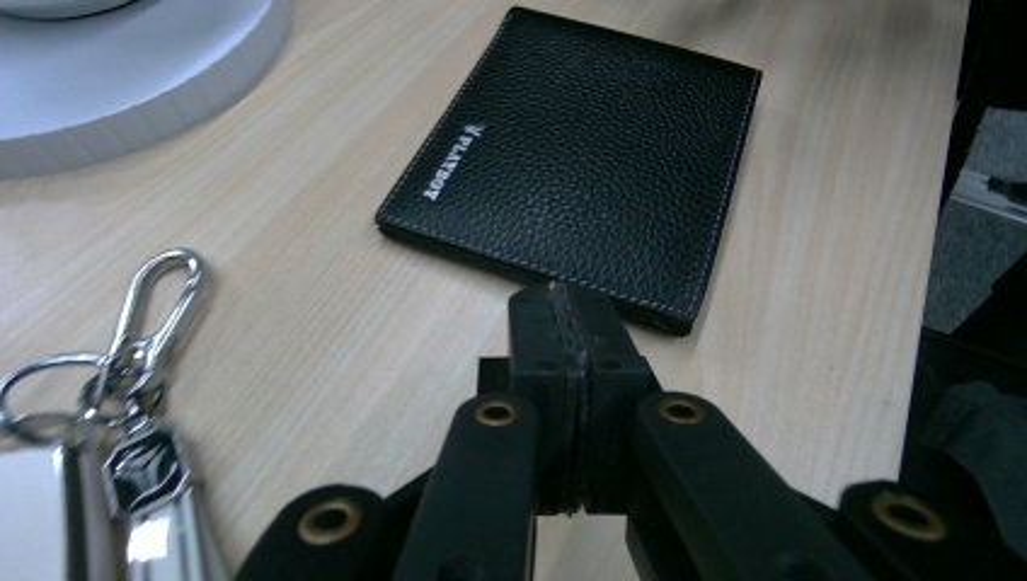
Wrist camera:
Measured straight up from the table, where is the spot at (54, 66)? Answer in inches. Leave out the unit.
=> 0.6
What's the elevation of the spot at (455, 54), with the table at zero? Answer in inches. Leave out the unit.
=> 0.0
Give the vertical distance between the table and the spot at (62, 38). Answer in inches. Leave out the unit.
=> 0.7
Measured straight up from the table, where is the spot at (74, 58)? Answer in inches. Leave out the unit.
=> 0.6
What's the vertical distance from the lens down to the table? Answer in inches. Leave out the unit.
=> 5.3
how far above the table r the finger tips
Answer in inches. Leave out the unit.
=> 1.4
